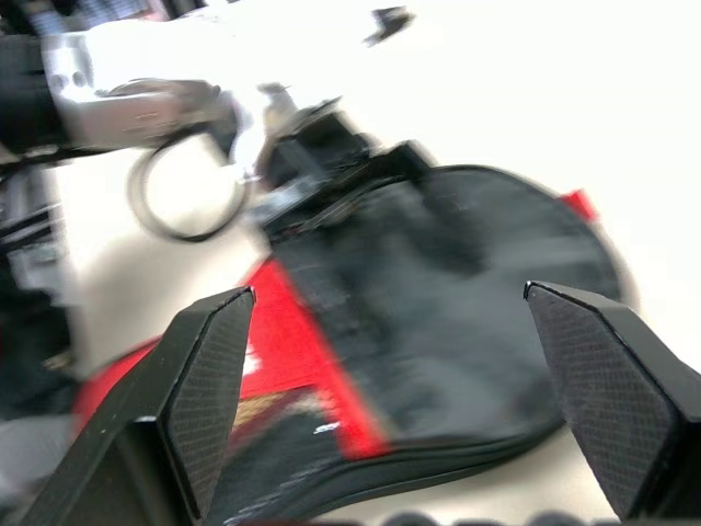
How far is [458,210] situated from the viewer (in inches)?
9.89

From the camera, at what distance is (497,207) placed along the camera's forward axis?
250mm

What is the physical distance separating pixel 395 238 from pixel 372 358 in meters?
0.074

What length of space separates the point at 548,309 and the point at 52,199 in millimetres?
416

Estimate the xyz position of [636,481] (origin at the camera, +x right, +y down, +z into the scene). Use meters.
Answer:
(0.044, 0.033, 0.065)

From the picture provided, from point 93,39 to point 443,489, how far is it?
286mm

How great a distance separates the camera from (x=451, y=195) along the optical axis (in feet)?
0.849

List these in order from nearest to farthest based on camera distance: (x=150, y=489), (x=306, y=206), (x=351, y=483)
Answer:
(x=150, y=489), (x=351, y=483), (x=306, y=206)

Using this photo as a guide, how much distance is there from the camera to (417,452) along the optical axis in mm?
173

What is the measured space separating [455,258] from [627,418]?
17.1 cm

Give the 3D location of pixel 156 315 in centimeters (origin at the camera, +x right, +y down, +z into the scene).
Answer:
(-12.0, 3.3, 27.4)

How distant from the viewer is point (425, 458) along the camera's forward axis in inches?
6.78

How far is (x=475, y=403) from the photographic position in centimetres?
18.5

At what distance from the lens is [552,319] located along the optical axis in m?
0.094

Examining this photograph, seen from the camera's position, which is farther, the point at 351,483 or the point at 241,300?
the point at 351,483

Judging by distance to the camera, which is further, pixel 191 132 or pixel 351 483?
pixel 191 132

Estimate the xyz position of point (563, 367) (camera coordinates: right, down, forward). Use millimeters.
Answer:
(45, 22, 89)

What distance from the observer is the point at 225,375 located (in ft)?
0.267

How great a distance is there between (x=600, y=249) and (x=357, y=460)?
0.160m

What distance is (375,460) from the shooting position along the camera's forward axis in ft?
0.561

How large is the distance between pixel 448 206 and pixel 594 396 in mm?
184

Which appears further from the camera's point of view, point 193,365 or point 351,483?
point 351,483

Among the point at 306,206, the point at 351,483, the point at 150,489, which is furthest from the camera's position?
the point at 306,206
